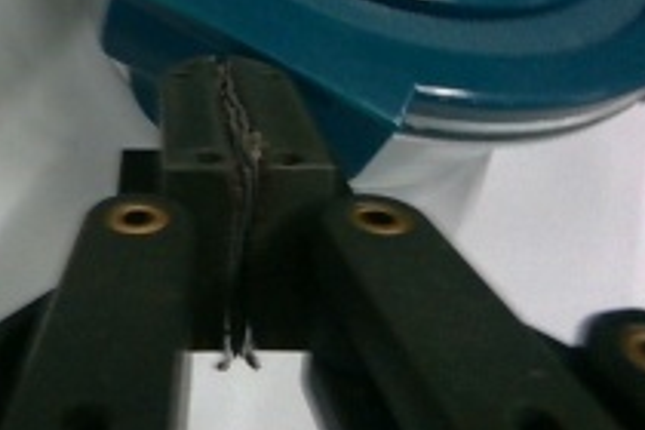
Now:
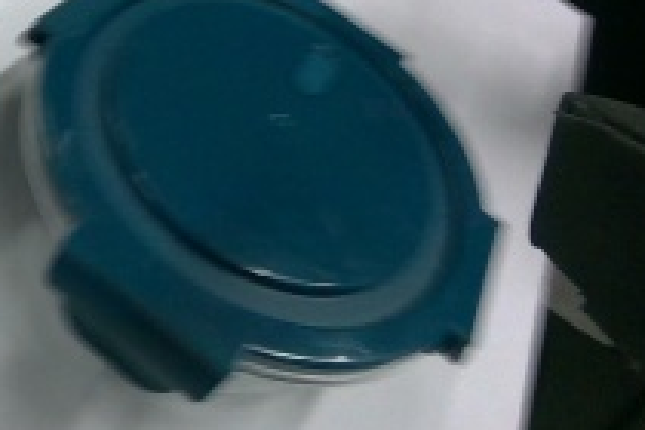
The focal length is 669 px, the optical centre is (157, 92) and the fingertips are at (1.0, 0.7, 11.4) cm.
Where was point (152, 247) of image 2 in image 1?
out of view
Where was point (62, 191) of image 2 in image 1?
out of view
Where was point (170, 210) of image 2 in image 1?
out of view
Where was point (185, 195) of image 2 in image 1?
out of view
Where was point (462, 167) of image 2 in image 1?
out of view
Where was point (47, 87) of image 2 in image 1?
out of view
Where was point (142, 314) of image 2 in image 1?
[249, 61]
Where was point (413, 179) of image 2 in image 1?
out of view
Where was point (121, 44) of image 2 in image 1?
out of view
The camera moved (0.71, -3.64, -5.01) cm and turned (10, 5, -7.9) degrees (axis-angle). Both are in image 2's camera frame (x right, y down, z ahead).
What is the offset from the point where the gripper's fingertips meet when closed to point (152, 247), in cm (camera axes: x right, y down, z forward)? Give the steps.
In image 1: out of view, so can't triangulate
Depth ≈ 16.2 cm
Right of the camera = (x - centre x) · depth / focal length = (152 - 157) · 16.2 / 669 = -0.1 cm
Down from the camera = (y - centre y) · depth / focal length = (247 - 92) · 16.2 / 669 = 3.8 cm
From the fingertips = (right, down, depth) - fingertips = (-0.1, 3.8, 16.2) - (1.0, 0.7, 11.4) = (-1.1, 3.1, 4.8) cm
Would the fingertips close on that exact spot? no
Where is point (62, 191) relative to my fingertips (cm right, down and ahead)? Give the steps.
In image 1: out of view, so can't triangulate
Depth ≈ 16.6 cm
Right of the camera = (x - centre x) · depth / focal length = (62 - 157) · 16.6 / 669 = -2.4 cm
Down from the camera = (y - centre y) · depth / focal length = (191 - 92) · 16.6 / 669 = 2.5 cm
From the fingertips = (right, down, depth) - fingertips = (-2.4, 2.5, 16.6) - (1.0, 0.7, 11.4) = (-3.4, 1.8, 5.2) cm
Would the fingertips close on that exact spot? no
